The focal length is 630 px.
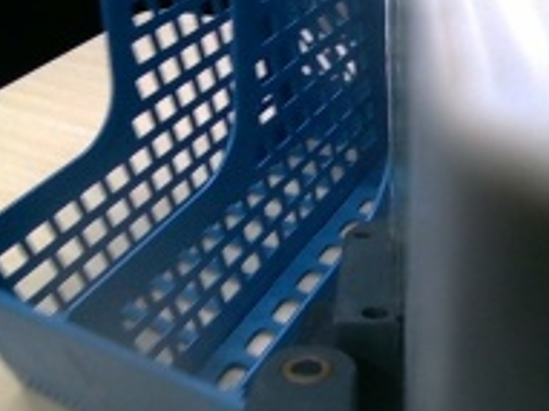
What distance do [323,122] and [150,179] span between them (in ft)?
0.348

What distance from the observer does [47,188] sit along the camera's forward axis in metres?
0.333

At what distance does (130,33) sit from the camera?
1.142ft

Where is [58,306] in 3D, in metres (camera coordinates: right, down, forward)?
(-0.111, 0.054, 0.352)

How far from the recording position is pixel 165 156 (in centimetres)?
39.0

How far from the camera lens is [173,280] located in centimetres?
29.7

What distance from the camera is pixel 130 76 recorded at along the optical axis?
13.95 inches

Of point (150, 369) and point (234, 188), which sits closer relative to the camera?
point (150, 369)

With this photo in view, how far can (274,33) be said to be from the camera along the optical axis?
315 millimetres

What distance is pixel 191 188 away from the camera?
41.4 cm

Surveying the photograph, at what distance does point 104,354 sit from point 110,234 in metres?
0.144

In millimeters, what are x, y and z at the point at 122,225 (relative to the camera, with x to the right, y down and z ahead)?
(-84, 12, 376)

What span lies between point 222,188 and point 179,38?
11.7 centimetres

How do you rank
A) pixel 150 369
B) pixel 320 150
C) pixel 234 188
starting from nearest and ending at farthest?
pixel 150 369, pixel 234 188, pixel 320 150

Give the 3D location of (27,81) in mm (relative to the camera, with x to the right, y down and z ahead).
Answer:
(-233, -119, 660)

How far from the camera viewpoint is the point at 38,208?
0.330 m

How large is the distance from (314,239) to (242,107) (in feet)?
0.370

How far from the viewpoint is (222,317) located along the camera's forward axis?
334 millimetres

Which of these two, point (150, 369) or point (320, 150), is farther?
point (320, 150)

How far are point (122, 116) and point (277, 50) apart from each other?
96mm

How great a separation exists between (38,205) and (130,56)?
0.298 feet

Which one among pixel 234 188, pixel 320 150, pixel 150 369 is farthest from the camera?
pixel 320 150
